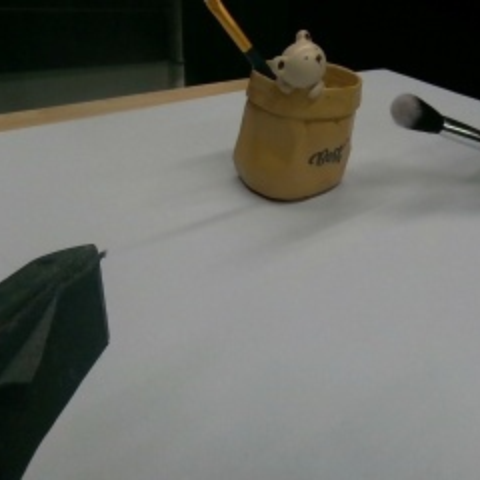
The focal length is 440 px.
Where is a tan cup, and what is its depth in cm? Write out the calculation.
Pixel: (293, 145)
Opposite edges: (242, 120), (350, 141)
Apparent size = sqrt((350 - 242)**2 + (141 - 120)**2) = 110 px
Actual size ~ 7.5 cm
Distance = focal length * actual size / apparent size = 440 * 7.5 / 110 = 30.0 cm
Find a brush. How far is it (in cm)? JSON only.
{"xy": [255, 65], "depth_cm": 27.1}
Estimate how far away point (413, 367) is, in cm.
19.4
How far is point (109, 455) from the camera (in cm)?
14.9
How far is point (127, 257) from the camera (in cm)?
23.8
